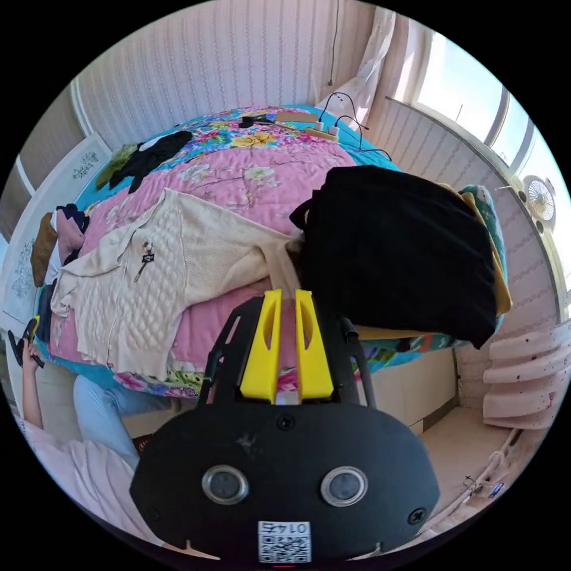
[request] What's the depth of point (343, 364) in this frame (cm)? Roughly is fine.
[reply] 7 cm
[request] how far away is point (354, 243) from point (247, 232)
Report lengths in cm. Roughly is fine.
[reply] 26 cm
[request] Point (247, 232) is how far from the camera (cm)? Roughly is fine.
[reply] 35 cm
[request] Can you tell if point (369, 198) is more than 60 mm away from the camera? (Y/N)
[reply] Y
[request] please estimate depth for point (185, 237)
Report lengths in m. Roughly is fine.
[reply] 0.35 m
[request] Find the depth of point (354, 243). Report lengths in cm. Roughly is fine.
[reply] 17 cm
